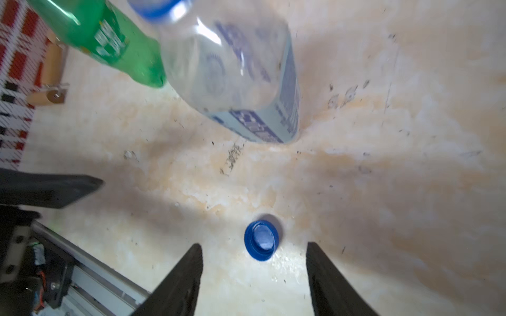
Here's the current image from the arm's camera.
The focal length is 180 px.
<question>To nest the green bottle near (88,24) onto the blue cap near (261,234), which horizontal direction must the green bottle near (88,24) move as the camera sees it: left or right?</question>
<answer>right</answer>
<question>In a mirror-image copy of this picture, where would the blue cap near (261,234) be relative to the green bottle near (88,24): left or right?</question>
<answer>left</answer>
